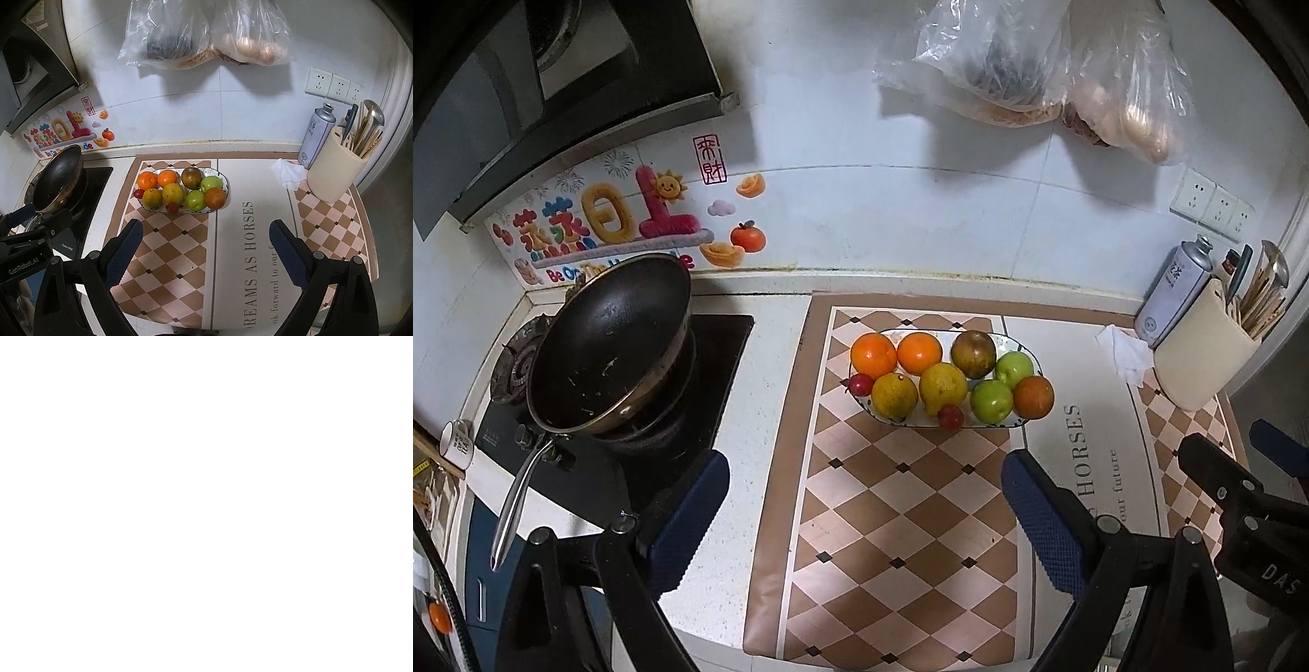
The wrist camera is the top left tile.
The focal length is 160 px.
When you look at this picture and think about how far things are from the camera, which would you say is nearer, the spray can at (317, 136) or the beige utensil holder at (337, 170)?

The beige utensil holder.

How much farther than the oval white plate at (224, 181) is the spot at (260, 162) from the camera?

Around 76 mm.

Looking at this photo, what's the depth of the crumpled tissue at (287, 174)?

Around 480 mm.

